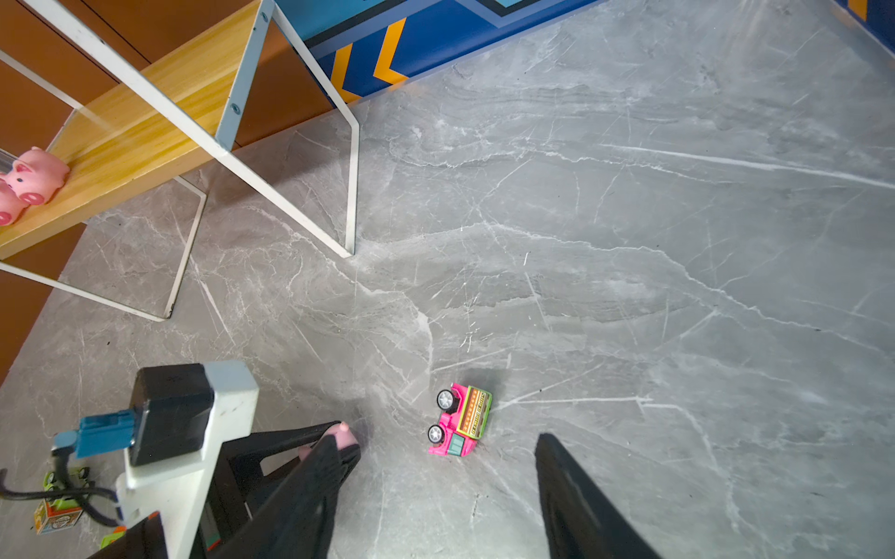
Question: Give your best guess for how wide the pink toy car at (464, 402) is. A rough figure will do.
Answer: 3 centimeters

